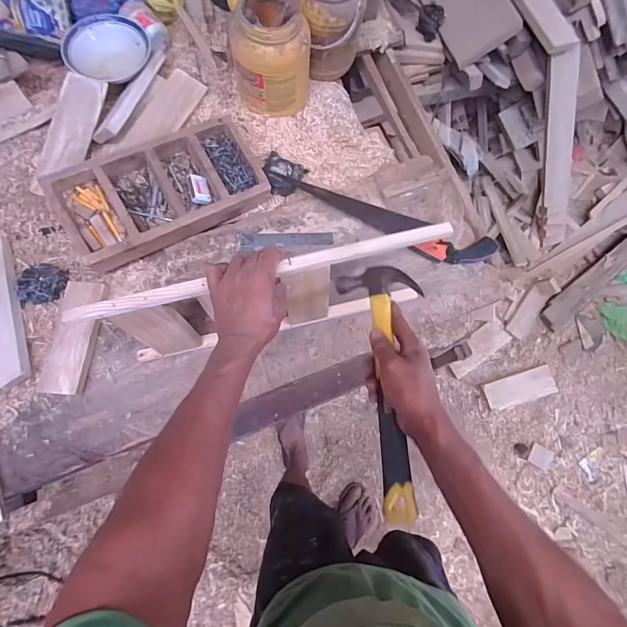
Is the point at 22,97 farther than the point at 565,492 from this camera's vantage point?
No

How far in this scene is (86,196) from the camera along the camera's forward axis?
0.71 meters

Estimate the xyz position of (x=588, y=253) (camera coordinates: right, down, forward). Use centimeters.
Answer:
(108.6, -24.0, 144.7)

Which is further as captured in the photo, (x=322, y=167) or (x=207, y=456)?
(x=322, y=167)

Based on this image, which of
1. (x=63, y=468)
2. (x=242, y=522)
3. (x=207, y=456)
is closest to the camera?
(x=207, y=456)

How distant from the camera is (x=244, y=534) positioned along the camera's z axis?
130.4 centimetres

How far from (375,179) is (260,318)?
53.3cm

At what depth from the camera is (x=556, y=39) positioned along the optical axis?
99.4cm

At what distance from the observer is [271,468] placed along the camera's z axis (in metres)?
1.39

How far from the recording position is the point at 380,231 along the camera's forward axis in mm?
795

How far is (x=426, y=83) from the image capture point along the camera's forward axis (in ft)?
3.93

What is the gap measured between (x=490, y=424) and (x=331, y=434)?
598 mm

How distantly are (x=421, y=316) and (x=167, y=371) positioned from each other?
504 millimetres

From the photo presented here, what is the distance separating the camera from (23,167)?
77.5 cm

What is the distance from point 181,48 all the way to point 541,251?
1.41 metres

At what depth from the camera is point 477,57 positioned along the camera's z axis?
1.09m

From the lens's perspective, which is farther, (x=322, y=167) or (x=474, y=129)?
(x=474, y=129)

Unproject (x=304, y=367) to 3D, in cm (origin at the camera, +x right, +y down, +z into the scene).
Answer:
(-1.4, 10.1, 72.7)

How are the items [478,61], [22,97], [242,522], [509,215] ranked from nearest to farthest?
[22,97] < [478,61] < [242,522] < [509,215]

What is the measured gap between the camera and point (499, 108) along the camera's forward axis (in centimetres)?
139.3

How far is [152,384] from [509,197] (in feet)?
4.86

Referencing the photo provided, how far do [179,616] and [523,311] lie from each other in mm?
1463

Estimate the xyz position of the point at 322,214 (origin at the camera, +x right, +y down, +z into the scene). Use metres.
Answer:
(0.022, -0.215, 0.805)
